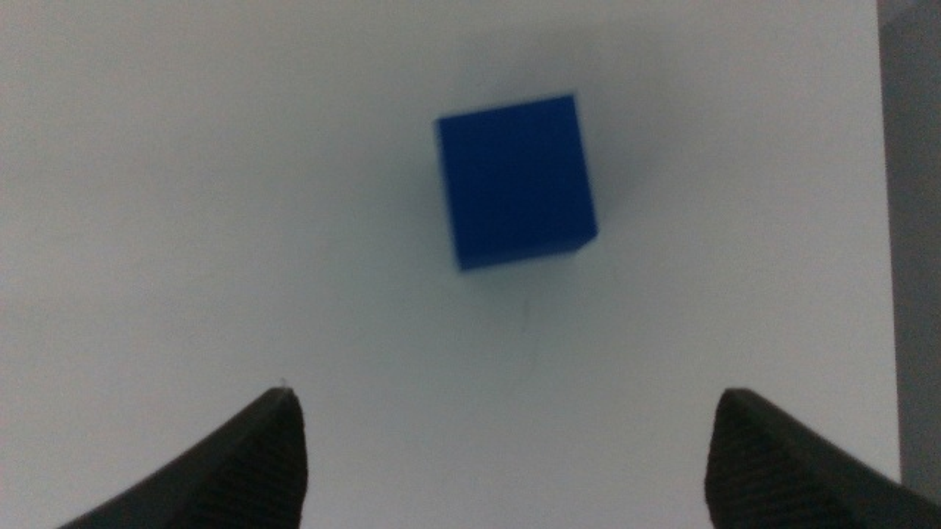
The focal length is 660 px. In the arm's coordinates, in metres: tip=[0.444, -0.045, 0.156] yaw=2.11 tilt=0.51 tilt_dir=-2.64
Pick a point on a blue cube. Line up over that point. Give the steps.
Blue cube: pixel (521, 210)
Spot straight below the gripper: (478, 405)
Gap right in the picture: about 0.013 m
Gap up in the picture: about 0.067 m
Picture right, in the arm's axes = (cos(yaw), sin(yaw)) = (cos(2.11), sin(2.11)) = (-0.513, 0.858)
Picture up, in the arm's axes = (-sin(yaw), cos(yaw)) = (-0.858, -0.513)
Move = gap right * picture right + gap up * picture up = 0.013 * (-0.513, 0.858) + 0.067 * (-0.858, -0.513) = (-0.064, -0.023) m
New position = tip + move = (0.444, -0.045) + (-0.064, -0.023) = (0.380, -0.068) m
Length of the move = sqrt((-0.064)^2 + (-0.023)^2) = 0.068 m
Lined up before moving (within 0.02 m)? 0.068 >= 0.02, so no
